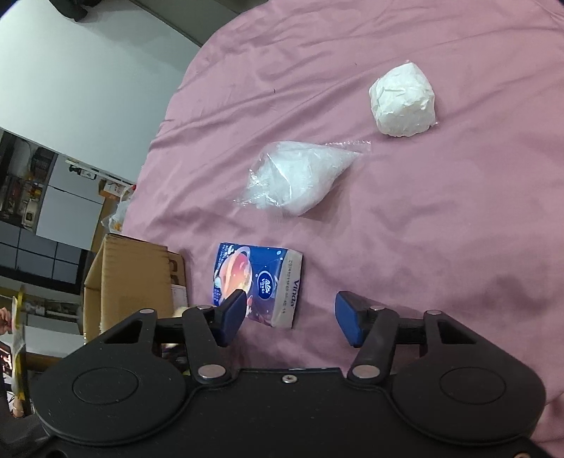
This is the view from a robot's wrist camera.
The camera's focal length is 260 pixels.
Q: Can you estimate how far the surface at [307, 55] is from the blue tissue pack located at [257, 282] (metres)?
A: ~0.239 m
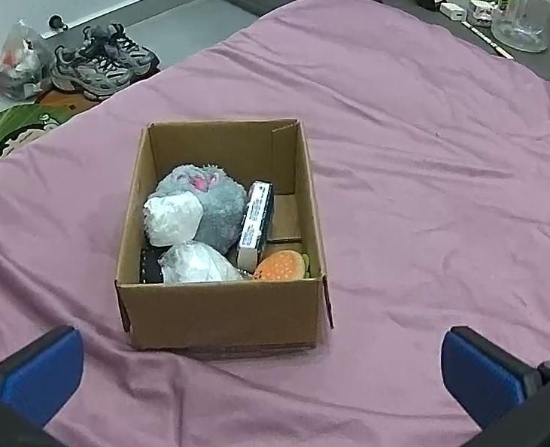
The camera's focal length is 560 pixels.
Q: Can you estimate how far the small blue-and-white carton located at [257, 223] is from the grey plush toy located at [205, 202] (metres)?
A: ~0.049 m
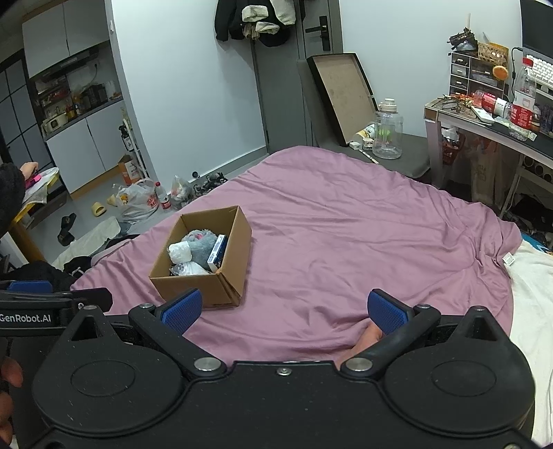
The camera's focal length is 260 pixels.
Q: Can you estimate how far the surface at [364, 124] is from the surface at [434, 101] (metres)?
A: ~0.482 m
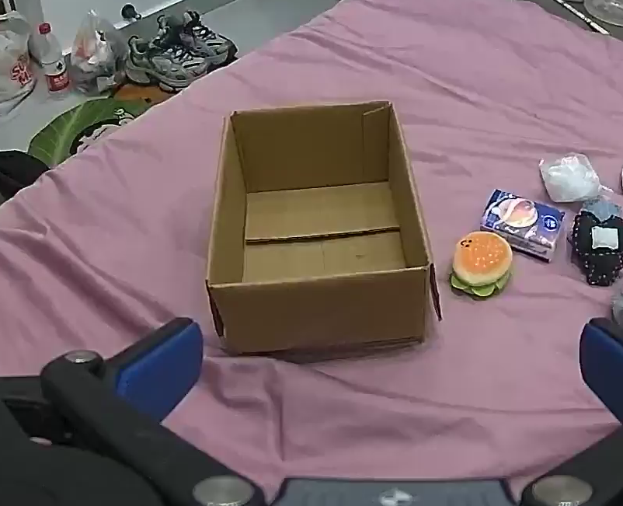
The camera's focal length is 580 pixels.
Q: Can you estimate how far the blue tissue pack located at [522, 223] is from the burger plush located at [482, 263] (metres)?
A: ~0.071 m
